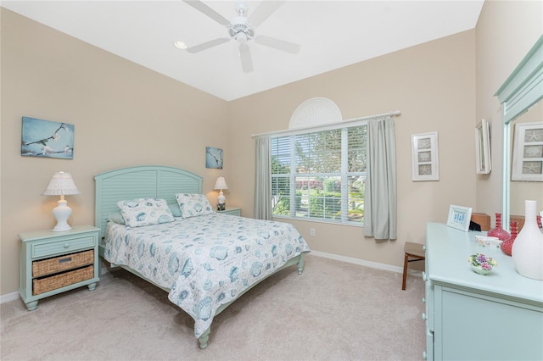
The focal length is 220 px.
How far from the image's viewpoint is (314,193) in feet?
12.1

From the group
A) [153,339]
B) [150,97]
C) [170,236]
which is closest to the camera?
[153,339]

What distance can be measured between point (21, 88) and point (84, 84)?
574 mm

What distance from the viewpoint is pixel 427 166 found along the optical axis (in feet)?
9.04

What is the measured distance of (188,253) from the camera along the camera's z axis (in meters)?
1.78

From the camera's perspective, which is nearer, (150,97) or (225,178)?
(150,97)

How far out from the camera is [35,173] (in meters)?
2.42

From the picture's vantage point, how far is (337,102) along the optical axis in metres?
3.40

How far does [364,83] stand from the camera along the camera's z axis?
3.18 m

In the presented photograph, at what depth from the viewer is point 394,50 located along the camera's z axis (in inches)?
116

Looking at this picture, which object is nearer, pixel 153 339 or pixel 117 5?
pixel 153 339

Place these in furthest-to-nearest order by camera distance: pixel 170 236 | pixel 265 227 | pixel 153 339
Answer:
1. pixel 265 227
2. pixel 170 236
3. pixel 153 339

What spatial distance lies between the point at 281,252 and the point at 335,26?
2610 mm

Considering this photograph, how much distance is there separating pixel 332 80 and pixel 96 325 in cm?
396

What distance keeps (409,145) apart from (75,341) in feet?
12.5

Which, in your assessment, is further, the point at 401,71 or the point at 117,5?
the point at 401,71

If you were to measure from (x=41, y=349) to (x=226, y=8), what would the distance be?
10.7 feet

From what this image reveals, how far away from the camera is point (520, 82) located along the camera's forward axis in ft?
4.10

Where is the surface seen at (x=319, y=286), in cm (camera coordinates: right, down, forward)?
(54, 121, 254)

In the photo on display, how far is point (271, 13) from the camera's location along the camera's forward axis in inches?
72.1

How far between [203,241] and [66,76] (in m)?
2.60

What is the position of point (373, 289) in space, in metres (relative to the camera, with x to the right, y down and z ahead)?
(1.13, 1.20, 2.47)

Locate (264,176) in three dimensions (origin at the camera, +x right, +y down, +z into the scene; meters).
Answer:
(-0.13, -0.07, 4.06)
